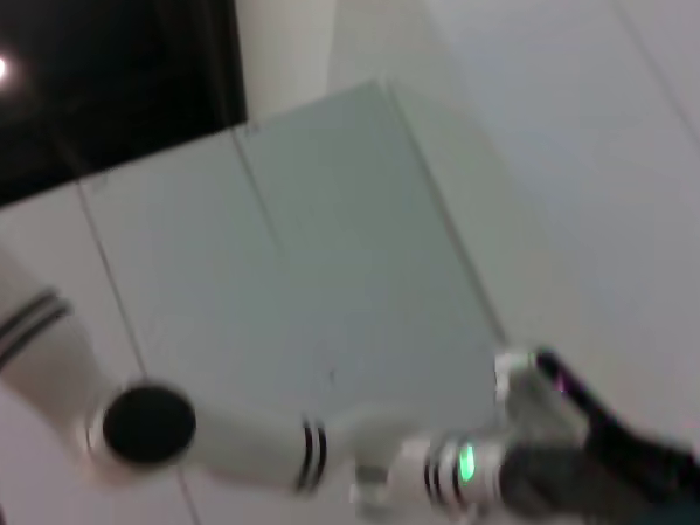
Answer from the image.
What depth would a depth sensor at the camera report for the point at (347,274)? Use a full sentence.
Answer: Looking through the camera, the point at (347,274) is about 4.8 feet away.
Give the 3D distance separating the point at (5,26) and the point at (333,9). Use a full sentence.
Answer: The segment joining the point at (5,26) and the point at (333,9) has a length of 8.7 feet.
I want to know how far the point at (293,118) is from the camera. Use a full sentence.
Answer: The estimated depth of the point at (293,118) from the camera is 5.0 feet.
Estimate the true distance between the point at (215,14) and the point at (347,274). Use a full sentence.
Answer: The straight-line distance between the point at (215,14) and the point at (347,274) is 6.2 feet.
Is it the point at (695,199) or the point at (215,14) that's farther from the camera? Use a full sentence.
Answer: Measured from the camera, the farther of the point at (695,199) and the point at (215,14) is the point at (215,14).
